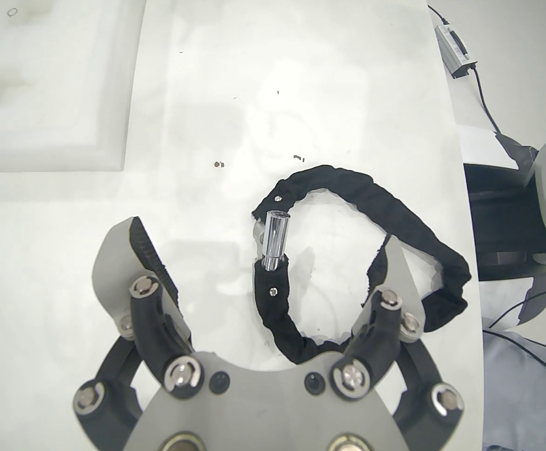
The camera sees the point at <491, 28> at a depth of 1241 mm.
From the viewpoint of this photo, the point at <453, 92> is 1083 mm away.
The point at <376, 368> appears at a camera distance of 66 mm.
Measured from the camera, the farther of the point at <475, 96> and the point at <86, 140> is the point at <475, 96>.
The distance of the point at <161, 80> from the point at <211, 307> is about 231 mm.
